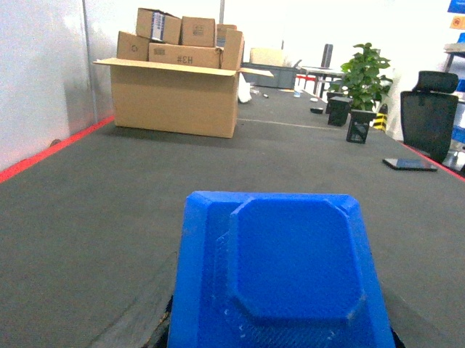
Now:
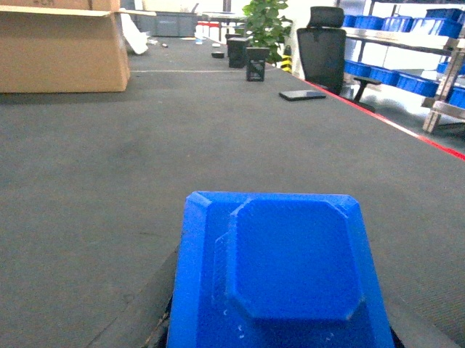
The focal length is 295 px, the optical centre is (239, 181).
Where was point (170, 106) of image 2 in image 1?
[272, 158]
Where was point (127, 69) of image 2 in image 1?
[236, 118]
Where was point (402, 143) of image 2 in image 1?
out of view
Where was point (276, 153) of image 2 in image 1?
[383, 228]
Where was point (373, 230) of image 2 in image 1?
out of view
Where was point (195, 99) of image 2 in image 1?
[296, 155]
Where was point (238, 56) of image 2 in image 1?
[339, 115]
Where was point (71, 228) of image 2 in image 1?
hidden
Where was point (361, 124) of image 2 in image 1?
out of view
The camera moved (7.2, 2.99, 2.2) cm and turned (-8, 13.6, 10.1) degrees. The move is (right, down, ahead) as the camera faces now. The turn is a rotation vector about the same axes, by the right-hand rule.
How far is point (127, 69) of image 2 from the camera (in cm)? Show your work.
Match in image 1: (236, 118)
Lens distortion: small
With the camera's turn undone = (236, 118) rotated by (8, -13.6, -10.1) degrees = (147, 78)
Shift in x = 147 - 127 = 20 px
Pixels from centre = 147 - 239 = -92 px
Depth = (focal length * move right - pixels from centre * move ahead) / shift = (295 * 7.2 - (-92) * 2.2) / 20 = (2124 - (-202.4)) / 20 = 2326.4 / 20 = 116.3 cm
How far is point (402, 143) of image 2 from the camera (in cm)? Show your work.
Match in image 1: out of view, so can't triangulate
Depth ≈ 75.2 cm
